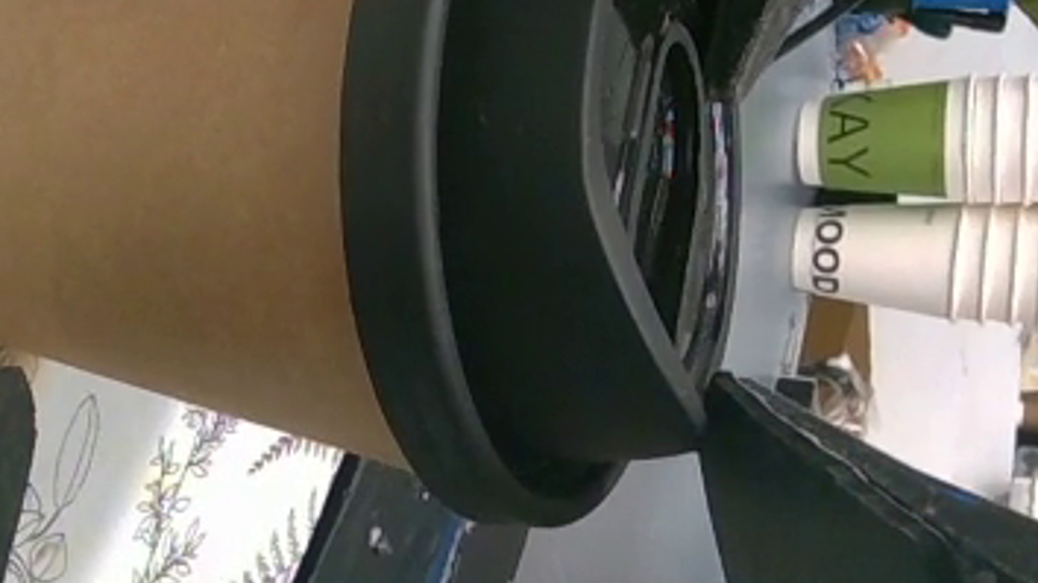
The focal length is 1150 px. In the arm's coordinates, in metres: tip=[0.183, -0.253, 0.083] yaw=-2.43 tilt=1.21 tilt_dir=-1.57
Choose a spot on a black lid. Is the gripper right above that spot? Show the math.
Black lid: at (535, 133)
Where the gripper would land: (362, 398)
Error right in the picture ≈ -0.025 m (measured in the arm's xy plane; from this camera angle, the point appears right of the landing spot)
Error up in the picture ≈ 0.034 m
Picture right, in the arm's axes = (cos(yaw), sin(yaw)) = (cos(-2.43), sin(-2.43)) = (-0.757, -0.653)
Picture up, in the arm's axes = (-sin(yaw), cos(yaw)) = (0.653, -0.757)
Move = error right × picture right + error up × picture up = -0.025 × (-0.757, -0.653) + 0.034 × (0.653, -0.757) = (0.041, -0.009) m
Target = tip + move = (0.183, -0.253) + (0.041, -0.009) = (0.224, -0.262) m
Distance to move = √(0.041² + (-0.009)²) = 0.042 m
Lined up (within 0.02 m)? 0.042 ≥ 0.02, so no
